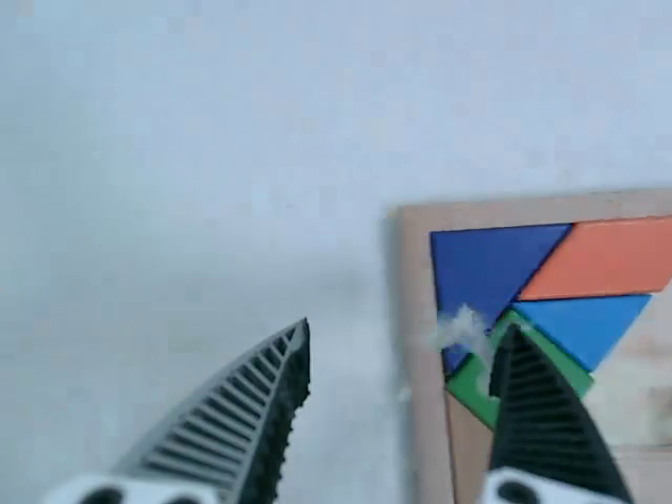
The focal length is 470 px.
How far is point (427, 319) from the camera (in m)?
0.170
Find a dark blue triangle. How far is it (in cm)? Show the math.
Location: (484, 267)
Endpoints: (499, 228), (504, 309)
Size in pixels = sqrt((504 - 499)**2 + (309 - 228)**2) = 81 px
True size ~ 2.9 cm
Depth = focal length * true size / size in pixels = 470 * 2.9 / 81 = 16.8 cm
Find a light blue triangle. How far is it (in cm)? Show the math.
Location: (584, 326)
Endpoints: (582, 298), (586, 369)
Size in pixels = sqrt((586 - 582)**2 + (369 - 298)**2) = 71 px
True size ~ 2.5 cm
Depth = focal length * true size / size in pixels = 470 * 2.5 / 71 = 16.5 cm
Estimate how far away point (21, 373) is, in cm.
17.8
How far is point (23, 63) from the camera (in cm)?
19.0
